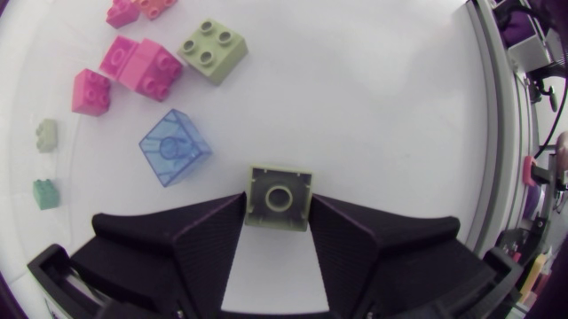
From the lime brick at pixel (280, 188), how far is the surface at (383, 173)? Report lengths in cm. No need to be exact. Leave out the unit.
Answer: 7
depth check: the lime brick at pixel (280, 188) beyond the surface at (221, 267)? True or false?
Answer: True.
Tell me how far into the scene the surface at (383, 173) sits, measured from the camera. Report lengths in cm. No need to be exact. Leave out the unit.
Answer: 12
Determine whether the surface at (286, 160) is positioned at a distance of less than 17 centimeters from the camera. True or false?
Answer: True.
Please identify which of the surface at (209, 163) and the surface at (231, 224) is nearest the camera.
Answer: surface at (231, 224)
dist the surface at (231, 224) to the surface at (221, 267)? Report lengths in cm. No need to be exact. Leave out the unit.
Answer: 2
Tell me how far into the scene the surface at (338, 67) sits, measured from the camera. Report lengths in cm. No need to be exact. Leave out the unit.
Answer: 12
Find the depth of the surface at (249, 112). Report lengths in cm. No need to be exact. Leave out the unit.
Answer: 12
